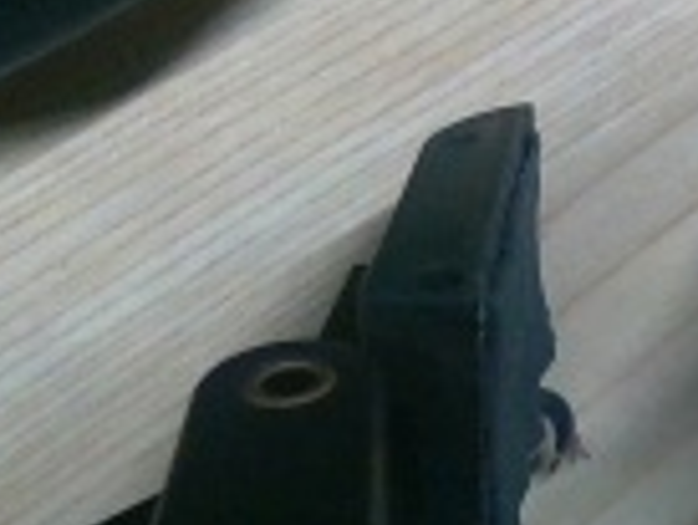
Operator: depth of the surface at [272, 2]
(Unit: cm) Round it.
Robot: 13 cm
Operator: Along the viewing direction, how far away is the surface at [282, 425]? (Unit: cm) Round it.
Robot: 7 cm
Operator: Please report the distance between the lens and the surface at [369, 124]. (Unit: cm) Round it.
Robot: 12 cm
